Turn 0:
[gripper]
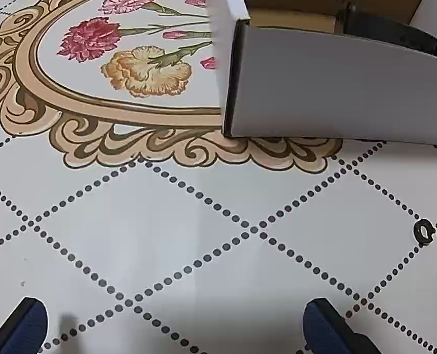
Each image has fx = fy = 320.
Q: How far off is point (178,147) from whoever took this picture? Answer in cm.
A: 15.3
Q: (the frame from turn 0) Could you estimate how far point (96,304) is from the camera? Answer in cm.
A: 11.9
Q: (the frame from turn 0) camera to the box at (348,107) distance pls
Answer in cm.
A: 13.7
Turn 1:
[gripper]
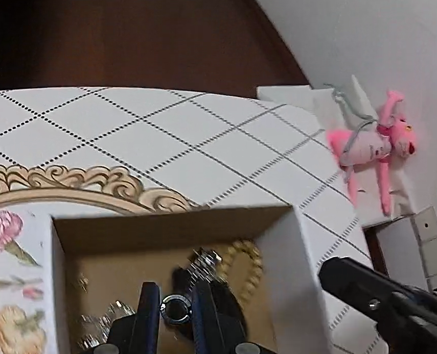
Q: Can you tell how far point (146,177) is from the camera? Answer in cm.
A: 28.4
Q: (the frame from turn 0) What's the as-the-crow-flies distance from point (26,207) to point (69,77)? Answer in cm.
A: 8.6
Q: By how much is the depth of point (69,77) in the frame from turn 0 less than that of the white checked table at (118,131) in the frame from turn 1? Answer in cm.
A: 12.7
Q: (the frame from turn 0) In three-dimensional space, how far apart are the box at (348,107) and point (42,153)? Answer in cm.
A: 15.7
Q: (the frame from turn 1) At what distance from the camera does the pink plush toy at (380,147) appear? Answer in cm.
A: 73.5
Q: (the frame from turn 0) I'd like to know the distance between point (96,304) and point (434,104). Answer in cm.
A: 19.0
